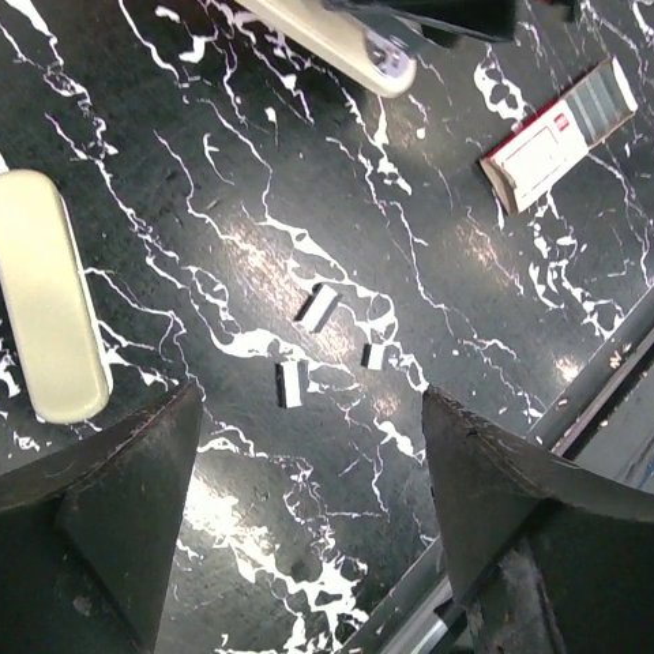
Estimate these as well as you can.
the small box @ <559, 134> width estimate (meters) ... 0.04
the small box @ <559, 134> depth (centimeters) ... 33
